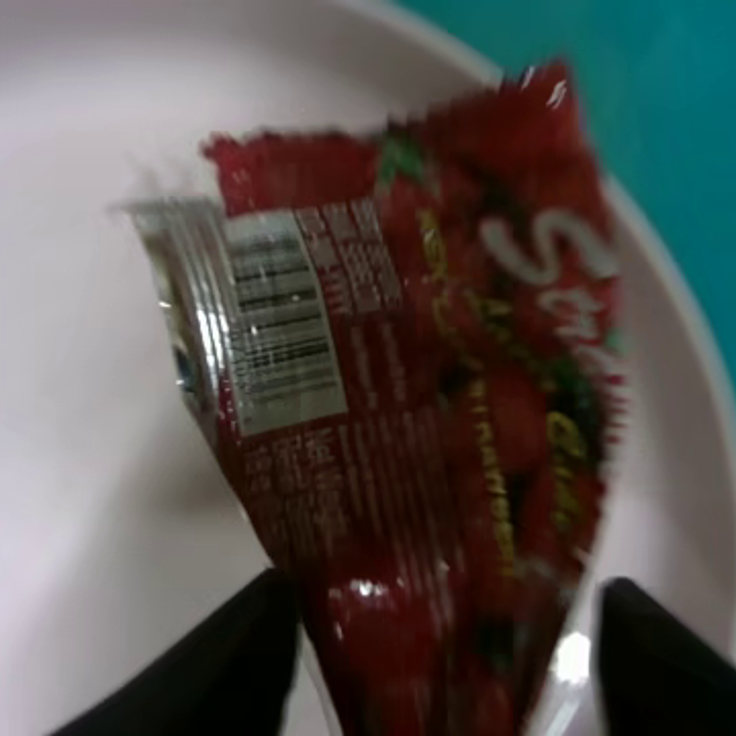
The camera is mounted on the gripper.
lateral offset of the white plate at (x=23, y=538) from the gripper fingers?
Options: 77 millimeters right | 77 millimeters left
77 millimeters left
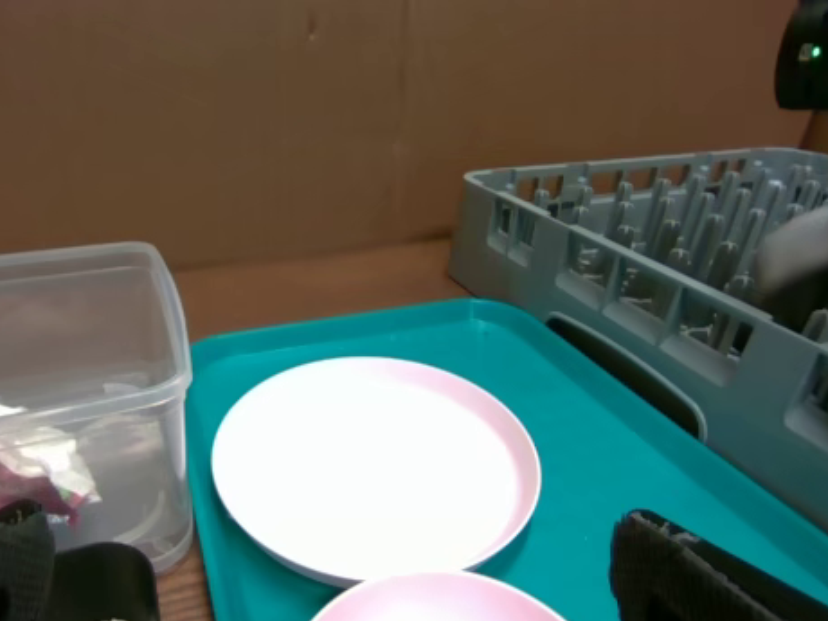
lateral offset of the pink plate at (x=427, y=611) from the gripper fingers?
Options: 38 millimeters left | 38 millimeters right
38 millimeters right
